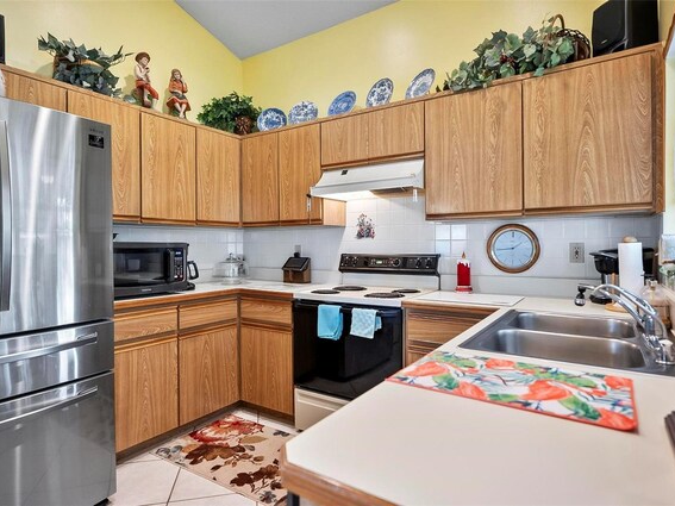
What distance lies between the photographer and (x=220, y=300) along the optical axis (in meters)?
2.76

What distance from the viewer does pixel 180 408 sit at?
2486 millimetres

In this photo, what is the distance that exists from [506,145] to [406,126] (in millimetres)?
631

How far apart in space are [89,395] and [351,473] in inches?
69.3

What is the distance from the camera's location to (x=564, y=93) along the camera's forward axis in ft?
6.63

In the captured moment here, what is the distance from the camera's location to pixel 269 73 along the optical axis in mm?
3628

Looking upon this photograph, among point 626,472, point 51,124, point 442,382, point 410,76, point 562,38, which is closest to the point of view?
point 626,472

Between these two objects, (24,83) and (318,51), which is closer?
(24,83)

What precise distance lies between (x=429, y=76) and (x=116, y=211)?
7.33ft

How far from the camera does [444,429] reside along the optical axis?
67 centimetres

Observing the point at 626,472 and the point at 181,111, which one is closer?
the point at 626,472

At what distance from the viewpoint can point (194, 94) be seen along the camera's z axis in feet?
11.0

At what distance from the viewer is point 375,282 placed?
299cm

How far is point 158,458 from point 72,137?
1805 millimetres

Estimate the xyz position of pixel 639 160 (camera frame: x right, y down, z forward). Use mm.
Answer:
(1448, -445, 1861)

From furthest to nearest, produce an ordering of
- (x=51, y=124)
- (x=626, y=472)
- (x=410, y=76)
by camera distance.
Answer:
(x=410, y=76) > (x=51, y=124) > (x=626, y=472)

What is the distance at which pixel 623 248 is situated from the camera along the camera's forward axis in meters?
1.78

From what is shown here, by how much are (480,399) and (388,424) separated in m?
0.23

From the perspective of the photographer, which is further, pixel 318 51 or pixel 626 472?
pixel 318 51

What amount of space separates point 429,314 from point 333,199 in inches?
49.8

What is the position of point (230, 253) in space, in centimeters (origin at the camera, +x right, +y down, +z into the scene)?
(-99, 0, 360)

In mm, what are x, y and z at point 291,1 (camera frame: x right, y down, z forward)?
(-363, -1962, 3039)

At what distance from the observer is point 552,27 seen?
209 centimetres
